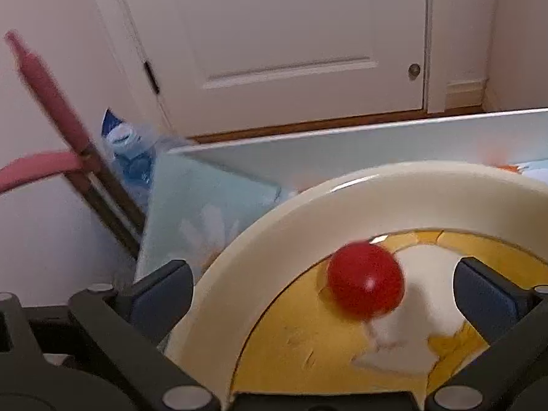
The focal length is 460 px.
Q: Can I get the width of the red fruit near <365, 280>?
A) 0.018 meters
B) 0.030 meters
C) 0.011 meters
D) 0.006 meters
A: B
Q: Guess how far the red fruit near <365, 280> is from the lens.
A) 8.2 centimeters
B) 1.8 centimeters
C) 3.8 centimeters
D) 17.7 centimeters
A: D
